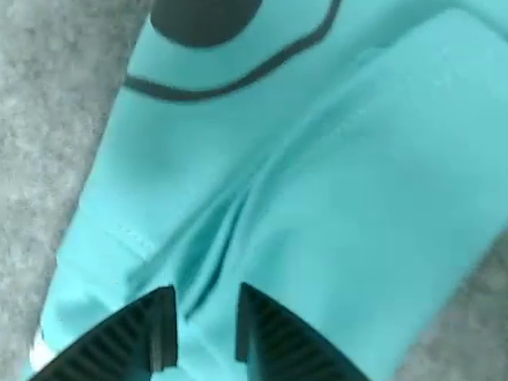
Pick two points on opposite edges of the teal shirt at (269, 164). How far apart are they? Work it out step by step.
Actual size ≈ 11.9 cm
Edges: (113, 107), (490, 245)
Apparent size = sqrt((490 - 113)^2 + (245 - 107)^2) = 401 px
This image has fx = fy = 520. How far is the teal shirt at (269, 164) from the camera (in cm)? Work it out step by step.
Distance = focal length * actual size / apparent size = 520 * 11.9 / 401 = 15.4 cm
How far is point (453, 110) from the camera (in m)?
0.151
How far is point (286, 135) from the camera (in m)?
0.155
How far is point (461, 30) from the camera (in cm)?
14.9
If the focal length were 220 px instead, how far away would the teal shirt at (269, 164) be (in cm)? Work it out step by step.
Distance = focal length * actual size / apparent size = 220 * 11.9 / 401 = 6.5 cm
